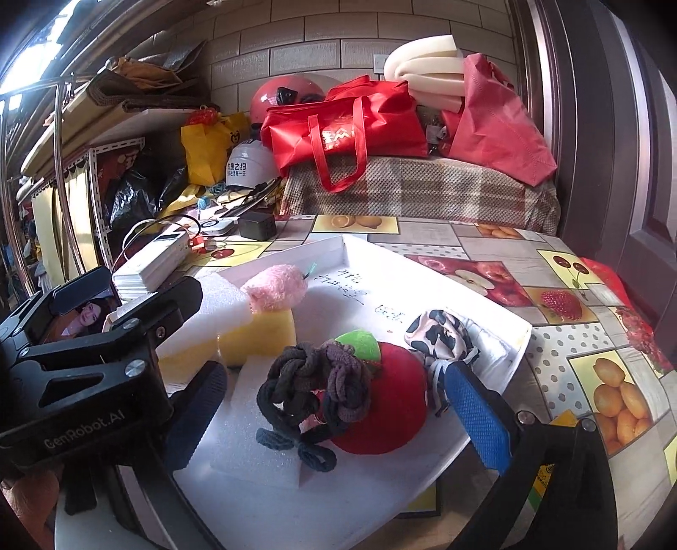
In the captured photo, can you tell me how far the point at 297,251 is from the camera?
30.2 centimetres

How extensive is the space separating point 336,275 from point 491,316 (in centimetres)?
18.8

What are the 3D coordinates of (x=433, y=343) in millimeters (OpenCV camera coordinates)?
(60, 35, 149)

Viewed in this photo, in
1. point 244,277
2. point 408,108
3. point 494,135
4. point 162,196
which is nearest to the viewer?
point 244,277

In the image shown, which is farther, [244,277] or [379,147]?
[379,147]

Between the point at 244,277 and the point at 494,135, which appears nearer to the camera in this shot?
the point at 244,277

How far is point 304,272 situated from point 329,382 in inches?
8.77

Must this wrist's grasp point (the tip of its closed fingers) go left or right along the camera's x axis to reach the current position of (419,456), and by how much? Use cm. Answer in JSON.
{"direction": "right", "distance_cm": 5.0}

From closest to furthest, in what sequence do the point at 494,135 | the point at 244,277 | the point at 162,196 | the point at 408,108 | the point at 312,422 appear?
1. the point at 312,422
2. the point at 244,277
3. the point at 494,135
4. the point at 408,108
5. the point at 162,196

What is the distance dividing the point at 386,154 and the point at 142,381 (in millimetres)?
639

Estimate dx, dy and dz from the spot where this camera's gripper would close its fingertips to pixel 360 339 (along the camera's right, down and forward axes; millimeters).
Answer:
(13, -6, 19)

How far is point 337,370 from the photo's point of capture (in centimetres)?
10.6

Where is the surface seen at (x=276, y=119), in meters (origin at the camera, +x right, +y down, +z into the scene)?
(-0.151, -0.431, 0.562)

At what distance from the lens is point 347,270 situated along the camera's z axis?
0.33 m

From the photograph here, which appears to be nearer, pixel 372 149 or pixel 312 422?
pixel 312 422

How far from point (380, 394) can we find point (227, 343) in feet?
0.40

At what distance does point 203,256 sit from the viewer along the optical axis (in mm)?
396

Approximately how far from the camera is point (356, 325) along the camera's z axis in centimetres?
24.1

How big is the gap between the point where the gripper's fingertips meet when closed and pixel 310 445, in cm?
4.8

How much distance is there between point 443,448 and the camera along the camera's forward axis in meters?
0.13

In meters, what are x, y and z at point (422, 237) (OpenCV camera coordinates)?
(0.149, -0.085, 0.428)

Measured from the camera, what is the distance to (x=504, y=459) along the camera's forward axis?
0.177 ft

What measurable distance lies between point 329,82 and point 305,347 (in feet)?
2.76

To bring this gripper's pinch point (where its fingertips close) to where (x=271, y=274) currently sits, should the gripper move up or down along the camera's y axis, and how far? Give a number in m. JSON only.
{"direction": "up", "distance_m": 0.047}

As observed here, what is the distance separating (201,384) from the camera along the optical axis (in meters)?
0.08

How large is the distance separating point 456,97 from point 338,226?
52.3cm

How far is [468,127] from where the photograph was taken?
474 mm
